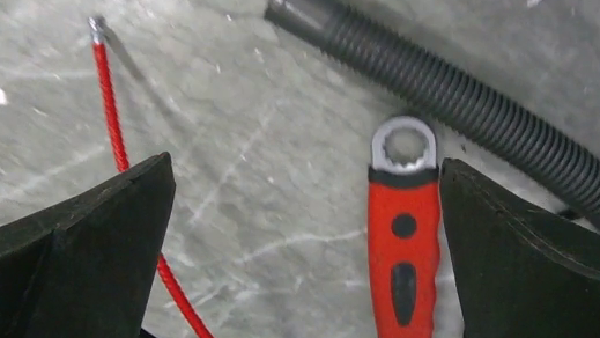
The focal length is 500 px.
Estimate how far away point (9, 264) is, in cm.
7.3
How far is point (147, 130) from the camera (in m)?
0.25
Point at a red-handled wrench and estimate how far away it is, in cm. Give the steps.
Position in the image: (402, 247)
Endpoints: (368, 250), (439, 250)
Apparent span = 439 − 368 = 71 px
True span ≈ 3.6 cm
Distance from the camera = focal length × true span ÷ apparent span = 500 × 3.6 ÷ 71 = 25.4 cm
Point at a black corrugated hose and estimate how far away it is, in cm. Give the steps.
Position in the image: (449, 102)
Endpoints: (476, 142), (506, 94)
Apparent span = √((506 − 476)² + (142 − 94)²) = 57 px
True span ≈ 2.4 cm
Distance from the camera = focal length × true span ÷ apparent span = 500 × 2.4 ÷ 57 = 21.1 cm
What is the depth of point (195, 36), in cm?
23.6
